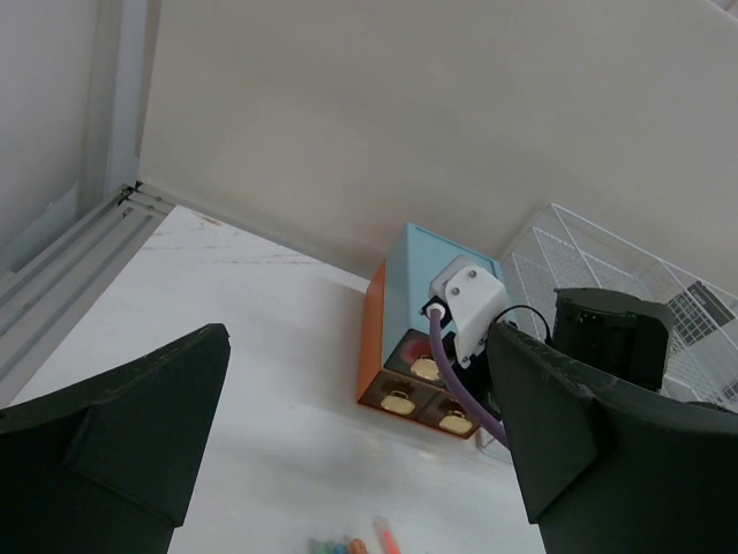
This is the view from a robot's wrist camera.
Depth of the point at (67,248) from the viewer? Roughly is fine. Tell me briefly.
The camera is separated from the point at (67,248) by 570mm.
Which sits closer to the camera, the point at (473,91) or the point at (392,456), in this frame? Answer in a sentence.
For the point at (473,91) versus the point at (392,456), closer to the camera is the point at (392,456).
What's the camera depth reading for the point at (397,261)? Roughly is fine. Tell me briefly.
The point at (397,261) sits 628mm from the camera.
